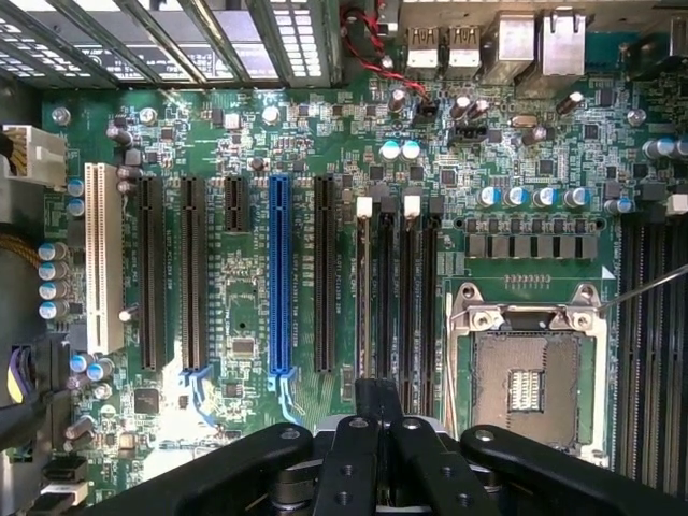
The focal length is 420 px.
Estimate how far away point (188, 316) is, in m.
0.198
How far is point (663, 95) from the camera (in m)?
0.196
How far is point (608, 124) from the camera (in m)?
0.196
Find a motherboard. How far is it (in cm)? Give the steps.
Position in the image: (275, 247)
Edges: (53, 288), (621, 249)
Size in the image = sqrt((621 - 53)^2 + (288 - 249)^2) = 569 px
Actual size ≈ 26.9 cm
Distance from the camera = focal length * actual size / size in the image = 420 * 26.9 / 569 = 19.9 cm
